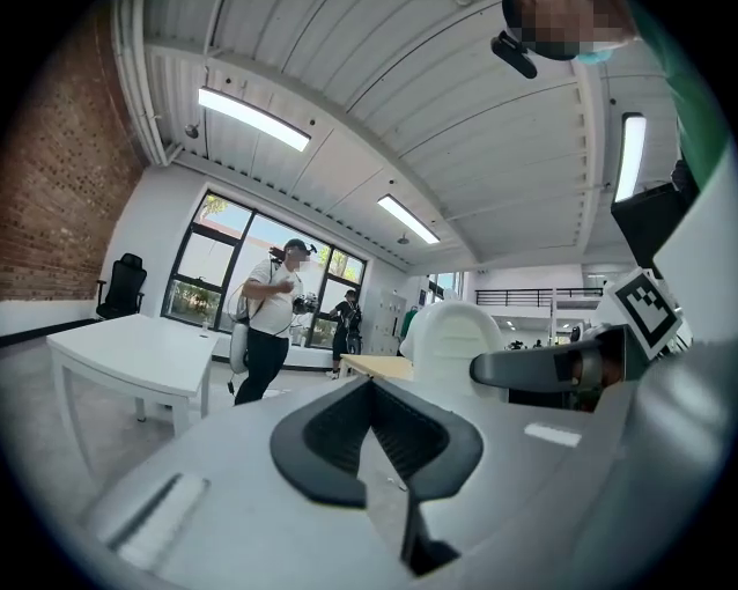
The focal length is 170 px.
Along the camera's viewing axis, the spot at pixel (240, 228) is 245 cm out.
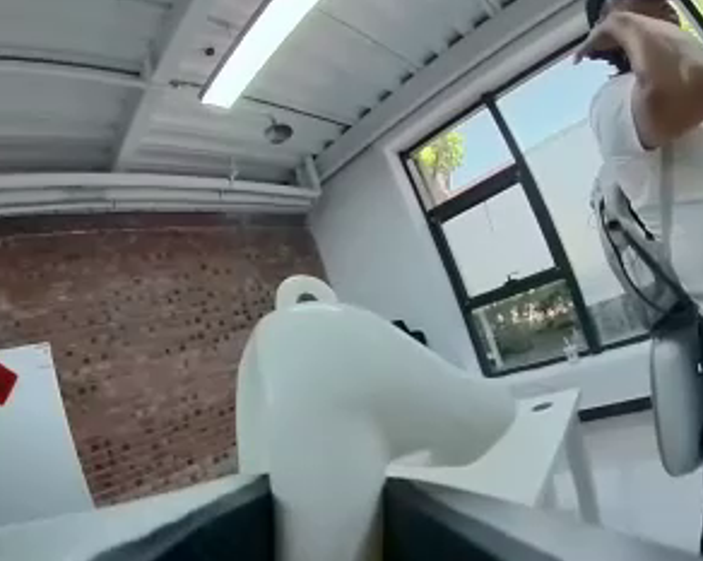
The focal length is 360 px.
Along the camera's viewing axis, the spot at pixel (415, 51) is 241 cm out.
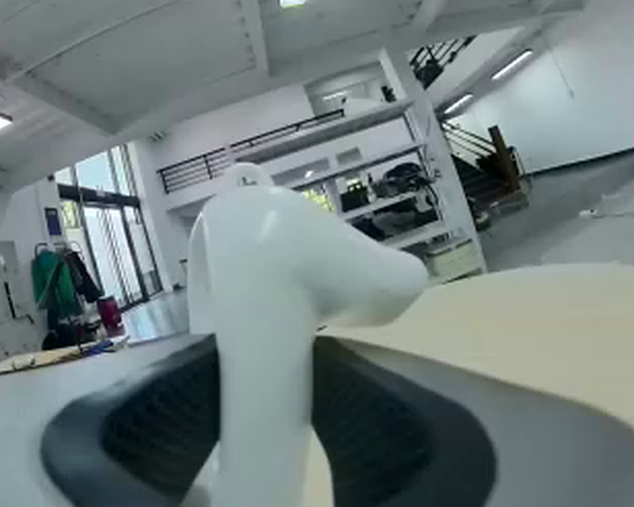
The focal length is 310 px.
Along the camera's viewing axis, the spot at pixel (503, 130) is 521 cm out.
